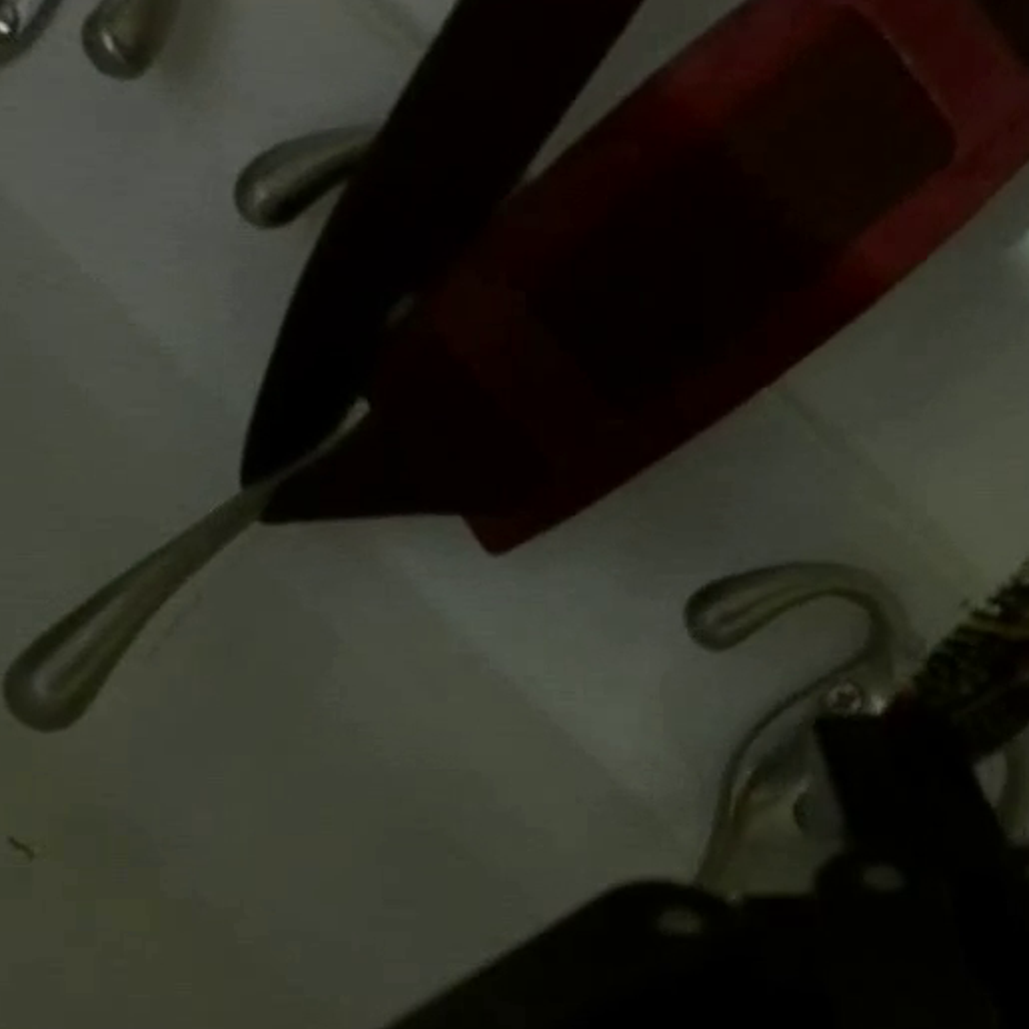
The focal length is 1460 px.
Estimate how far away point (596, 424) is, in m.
0.21
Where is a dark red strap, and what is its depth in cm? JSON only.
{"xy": [416, 184], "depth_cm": 21.0}
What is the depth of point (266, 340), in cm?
24.3
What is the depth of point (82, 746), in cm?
25.3
